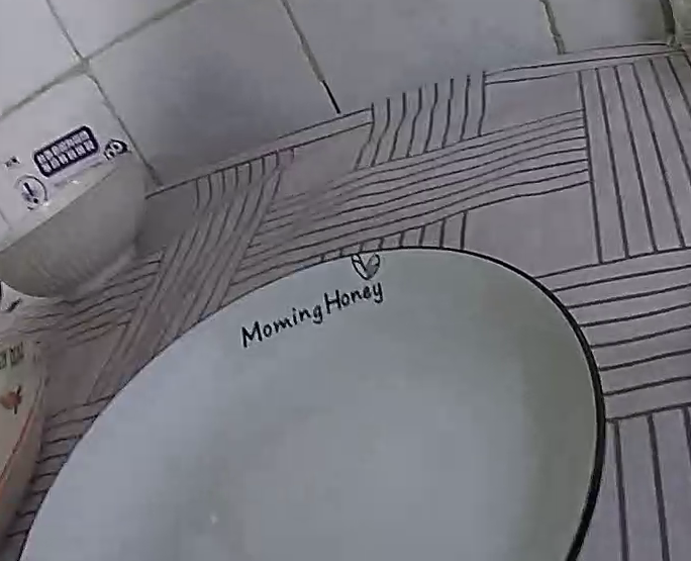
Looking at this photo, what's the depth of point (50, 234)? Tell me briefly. 397 mm.
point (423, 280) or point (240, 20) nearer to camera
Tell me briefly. Point (423, 280), I think.
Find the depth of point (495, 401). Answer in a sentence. It's roughly 183 mm from the lens.
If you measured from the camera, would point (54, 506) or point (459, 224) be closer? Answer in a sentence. The nearer one is point (54, 506).
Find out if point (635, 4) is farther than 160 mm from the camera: yes
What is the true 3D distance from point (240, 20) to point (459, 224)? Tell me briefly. Just about 230 mm.
